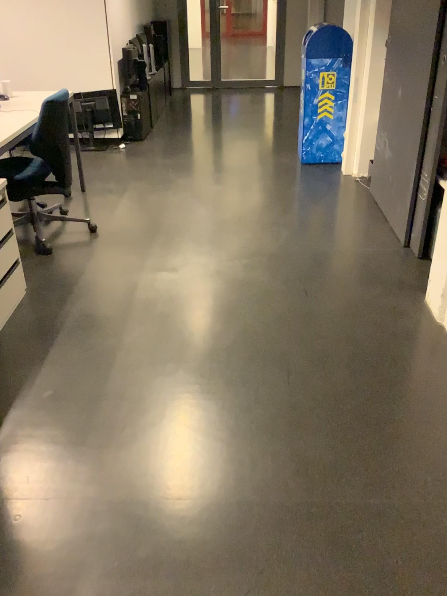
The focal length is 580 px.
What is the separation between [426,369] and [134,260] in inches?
69.1

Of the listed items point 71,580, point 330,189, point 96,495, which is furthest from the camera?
point 330,189

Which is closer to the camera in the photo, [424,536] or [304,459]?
[424,536]

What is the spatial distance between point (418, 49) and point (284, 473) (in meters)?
2.51

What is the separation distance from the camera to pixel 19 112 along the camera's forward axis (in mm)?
3587

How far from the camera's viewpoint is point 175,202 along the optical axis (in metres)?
4.21

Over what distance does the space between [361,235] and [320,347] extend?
1.34 m

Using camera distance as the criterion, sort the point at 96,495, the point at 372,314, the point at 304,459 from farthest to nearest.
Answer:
1. the point at 372,314
2. the point at 304,459
3. the point at 96,495

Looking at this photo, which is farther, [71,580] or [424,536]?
[424,536]

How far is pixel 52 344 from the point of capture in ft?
8.60

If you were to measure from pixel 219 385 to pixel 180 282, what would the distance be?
0.94 metres

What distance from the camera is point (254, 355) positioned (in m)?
2.53

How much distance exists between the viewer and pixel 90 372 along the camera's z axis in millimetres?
2440

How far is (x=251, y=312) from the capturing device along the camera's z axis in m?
2.86

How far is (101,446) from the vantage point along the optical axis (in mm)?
2050

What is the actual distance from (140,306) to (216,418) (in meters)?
0.94

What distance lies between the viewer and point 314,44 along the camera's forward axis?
4709 mm

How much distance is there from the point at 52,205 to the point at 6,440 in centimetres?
233

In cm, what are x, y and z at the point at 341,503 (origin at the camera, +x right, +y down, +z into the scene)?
(37, 64, 181)

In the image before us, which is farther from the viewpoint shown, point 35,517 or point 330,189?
point 330,189

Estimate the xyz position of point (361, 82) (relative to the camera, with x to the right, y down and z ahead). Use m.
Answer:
(1.04, -1.63, 4.41)

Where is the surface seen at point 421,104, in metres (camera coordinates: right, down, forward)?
(1.10, -1.08, 3.24)

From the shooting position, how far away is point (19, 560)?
1650 millimetres
